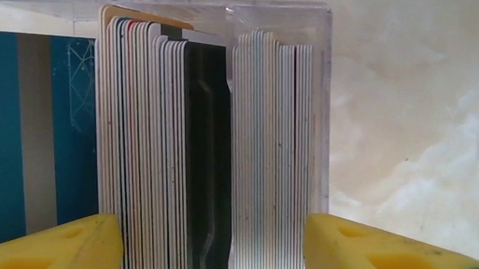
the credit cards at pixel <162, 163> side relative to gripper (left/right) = left
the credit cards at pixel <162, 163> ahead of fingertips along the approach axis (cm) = 0.5
